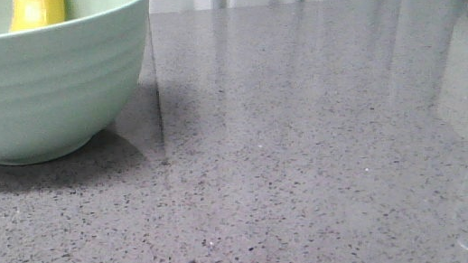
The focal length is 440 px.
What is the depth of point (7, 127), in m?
0.25
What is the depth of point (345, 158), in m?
0.28
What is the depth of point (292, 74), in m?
0.42
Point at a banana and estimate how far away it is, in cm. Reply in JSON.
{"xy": [37, 5], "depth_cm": 33.9}
